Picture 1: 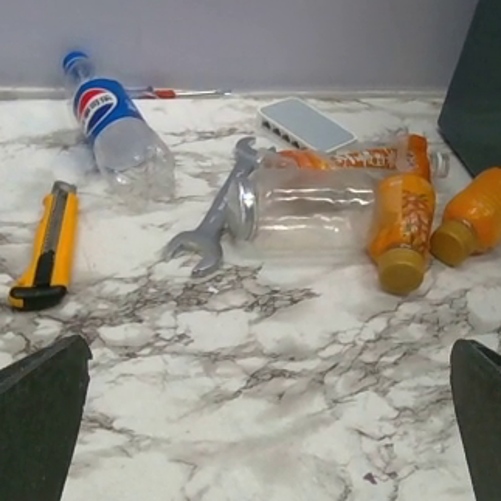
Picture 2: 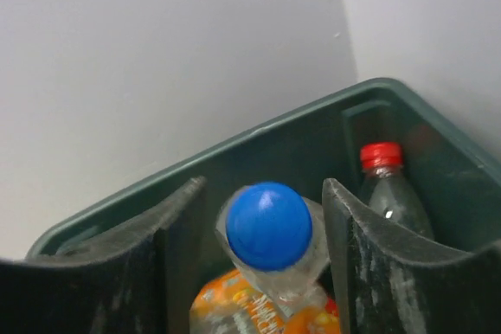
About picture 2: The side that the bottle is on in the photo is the right.
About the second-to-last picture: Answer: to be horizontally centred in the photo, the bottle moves right.
